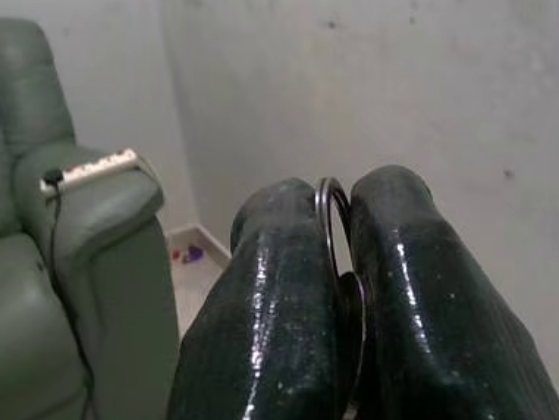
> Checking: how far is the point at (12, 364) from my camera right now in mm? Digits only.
965
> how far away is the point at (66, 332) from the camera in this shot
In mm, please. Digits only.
998
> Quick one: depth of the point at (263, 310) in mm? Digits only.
62
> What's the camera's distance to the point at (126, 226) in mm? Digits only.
1041
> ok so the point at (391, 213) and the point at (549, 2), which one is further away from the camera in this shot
point at (549, 2)
